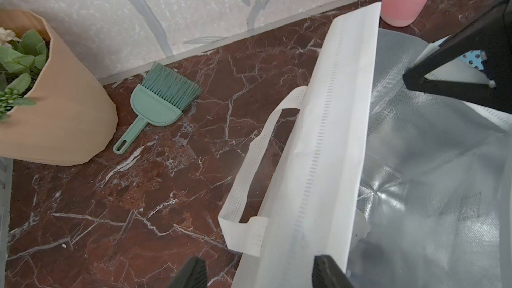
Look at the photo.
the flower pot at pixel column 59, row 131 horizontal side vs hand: left
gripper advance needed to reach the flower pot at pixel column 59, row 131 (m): 0.244
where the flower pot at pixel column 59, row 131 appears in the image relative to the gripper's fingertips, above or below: above
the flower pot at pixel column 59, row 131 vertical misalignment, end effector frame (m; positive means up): -0.057
